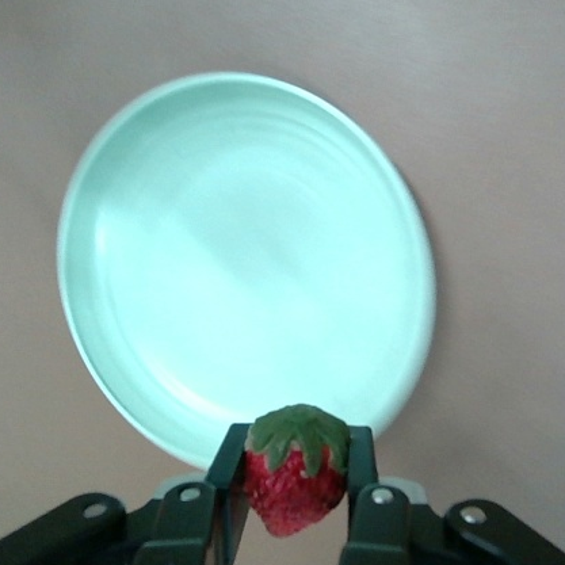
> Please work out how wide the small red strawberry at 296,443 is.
2.6cm.
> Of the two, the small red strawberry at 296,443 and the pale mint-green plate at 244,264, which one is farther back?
The pale mint-green plate.
